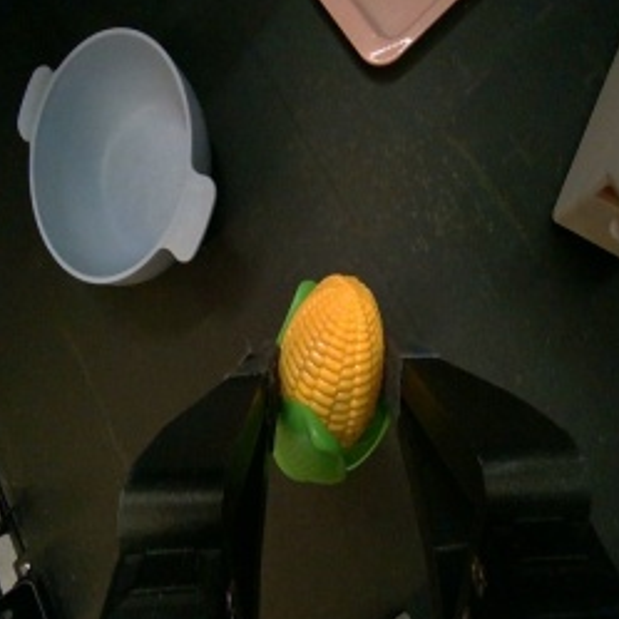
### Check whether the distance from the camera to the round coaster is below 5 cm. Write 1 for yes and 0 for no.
not in this picture

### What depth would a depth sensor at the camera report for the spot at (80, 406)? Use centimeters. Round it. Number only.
34

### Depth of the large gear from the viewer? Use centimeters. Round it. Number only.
not found

